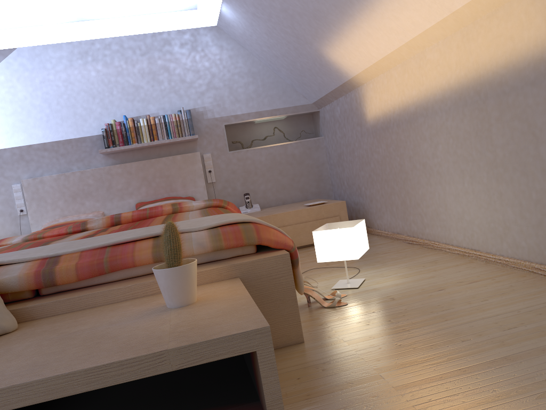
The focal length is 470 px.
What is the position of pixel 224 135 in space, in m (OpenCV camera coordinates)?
(-0.49, -0.70, 4.77)

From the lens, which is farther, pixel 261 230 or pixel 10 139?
pixel 10 139

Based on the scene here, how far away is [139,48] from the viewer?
15.0 ft

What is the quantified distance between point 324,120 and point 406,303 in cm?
303

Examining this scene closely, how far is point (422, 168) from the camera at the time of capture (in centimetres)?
309

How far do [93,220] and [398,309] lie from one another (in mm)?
2406

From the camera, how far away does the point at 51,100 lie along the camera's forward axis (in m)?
4.45

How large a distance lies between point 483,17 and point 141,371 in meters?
2.18

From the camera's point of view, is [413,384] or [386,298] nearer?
[413,384]

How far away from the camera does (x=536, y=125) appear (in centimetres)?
206

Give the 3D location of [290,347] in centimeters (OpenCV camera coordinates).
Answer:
(7, 55, 182)

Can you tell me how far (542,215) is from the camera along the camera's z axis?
2.12 metres

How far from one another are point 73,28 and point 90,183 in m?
1.47

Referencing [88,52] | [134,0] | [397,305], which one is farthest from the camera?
[88,52]

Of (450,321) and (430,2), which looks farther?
(430,2)

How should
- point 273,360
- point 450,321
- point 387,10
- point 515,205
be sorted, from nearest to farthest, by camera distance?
1. point 273,360
2. point 450,321
3. point 515,205
4. point 387,10

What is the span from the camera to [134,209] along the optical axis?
4.53 meters

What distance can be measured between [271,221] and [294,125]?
5.41ft

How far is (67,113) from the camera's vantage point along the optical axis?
4.48 meters

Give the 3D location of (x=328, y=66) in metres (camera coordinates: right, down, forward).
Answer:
(0.46, -1.13, 3.87)

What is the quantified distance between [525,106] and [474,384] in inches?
53.1

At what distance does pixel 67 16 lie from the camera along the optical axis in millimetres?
4312

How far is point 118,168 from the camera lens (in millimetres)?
4490
